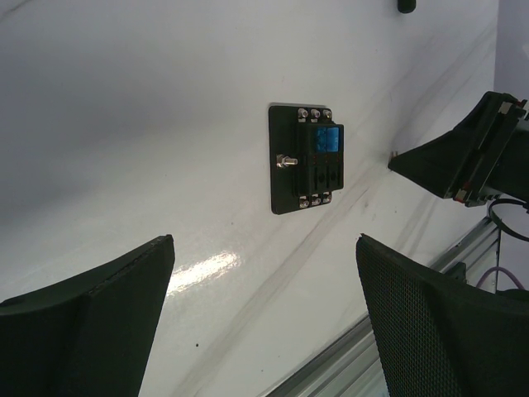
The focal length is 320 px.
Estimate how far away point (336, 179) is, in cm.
27.9
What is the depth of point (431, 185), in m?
0.320
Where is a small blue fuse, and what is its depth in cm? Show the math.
Pixel: (333, 132)
Endpoints: (332, 127), (332, 151)
Size in pixels = 151 - 127 = 24 px
Real size ≈ 1.9 cm
Distance = focal length · real size / size in pixels = 320 · 1.9 / 24 = 25.3 cm
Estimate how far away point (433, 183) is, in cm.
31.9
